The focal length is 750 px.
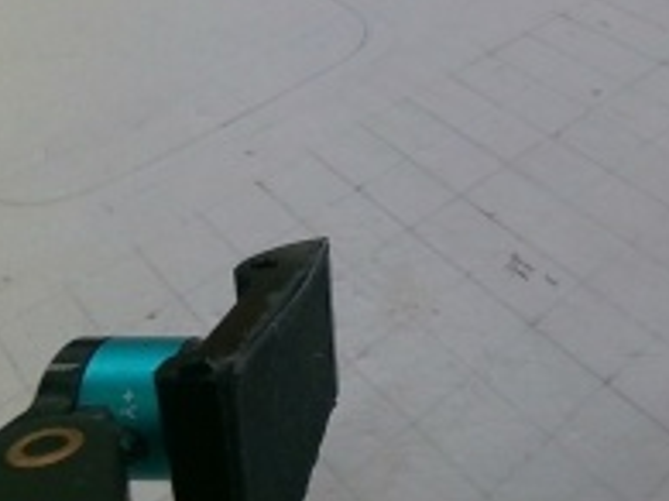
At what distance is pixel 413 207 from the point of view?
21.6 cm

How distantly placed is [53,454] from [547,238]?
6.08 inches

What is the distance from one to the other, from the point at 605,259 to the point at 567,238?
0.012 metres

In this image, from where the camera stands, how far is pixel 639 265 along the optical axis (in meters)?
0.188

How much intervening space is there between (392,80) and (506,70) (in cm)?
4.0

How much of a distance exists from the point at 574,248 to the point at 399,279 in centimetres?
4.9

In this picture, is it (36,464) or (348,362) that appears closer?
(36,464)

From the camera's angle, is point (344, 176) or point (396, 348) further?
point (344, 176)

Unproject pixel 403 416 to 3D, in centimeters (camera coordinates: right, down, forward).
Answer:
(1.6, 3.8, 17.0)

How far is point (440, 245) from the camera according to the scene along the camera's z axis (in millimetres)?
204

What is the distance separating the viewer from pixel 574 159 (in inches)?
8.68

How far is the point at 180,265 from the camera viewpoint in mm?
214

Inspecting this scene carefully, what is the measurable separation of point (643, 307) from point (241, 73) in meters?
0.165

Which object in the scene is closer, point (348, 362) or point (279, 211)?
point (348, 362)

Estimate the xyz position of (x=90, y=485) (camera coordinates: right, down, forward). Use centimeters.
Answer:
(-2.0, 2.0, 6.7)

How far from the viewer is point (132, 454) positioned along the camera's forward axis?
85 mm

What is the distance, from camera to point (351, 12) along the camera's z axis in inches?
11.71

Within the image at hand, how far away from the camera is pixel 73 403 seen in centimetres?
8.7

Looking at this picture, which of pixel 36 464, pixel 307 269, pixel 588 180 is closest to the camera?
pixel 36 464

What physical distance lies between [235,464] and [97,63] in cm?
24.6

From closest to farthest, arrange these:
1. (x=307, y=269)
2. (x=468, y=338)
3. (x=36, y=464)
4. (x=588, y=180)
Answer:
(x=36, y=464) < (x=307, y=269) < (x=468, y=338) < (x=588, y=180)

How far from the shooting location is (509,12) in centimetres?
28.3

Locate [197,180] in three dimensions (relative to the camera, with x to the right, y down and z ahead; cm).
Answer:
(-4.0, -2.1, 23.8)
